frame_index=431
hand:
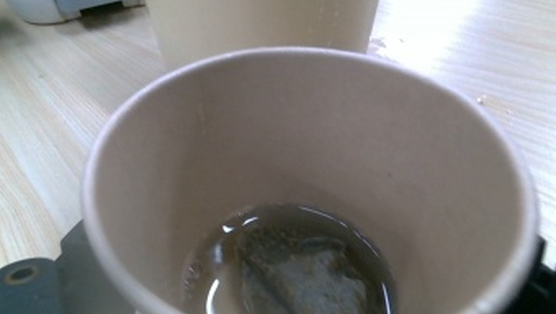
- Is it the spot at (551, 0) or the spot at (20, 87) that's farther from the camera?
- the spot at (551, 0)
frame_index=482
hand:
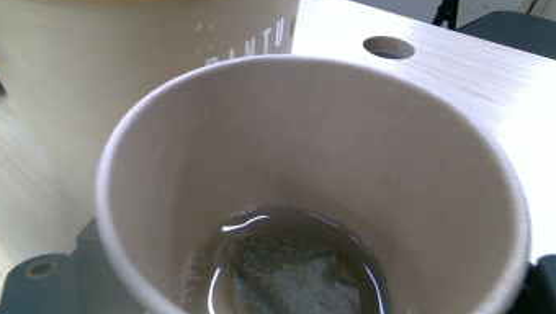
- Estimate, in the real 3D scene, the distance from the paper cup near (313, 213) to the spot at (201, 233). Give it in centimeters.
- roughly 5 cm
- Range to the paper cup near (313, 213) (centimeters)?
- roughly 15 cm
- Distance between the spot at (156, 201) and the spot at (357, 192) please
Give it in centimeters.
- roughly 7 cm
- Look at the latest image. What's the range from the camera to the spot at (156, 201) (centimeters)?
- roughly 9 cm
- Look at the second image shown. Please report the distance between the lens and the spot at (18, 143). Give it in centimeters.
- roughly 23 cm
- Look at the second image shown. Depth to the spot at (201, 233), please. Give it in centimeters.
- roughly 13 cm
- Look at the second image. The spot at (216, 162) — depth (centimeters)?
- roughly 12 cm
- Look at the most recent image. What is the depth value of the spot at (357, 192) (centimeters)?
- roughly 13 cm
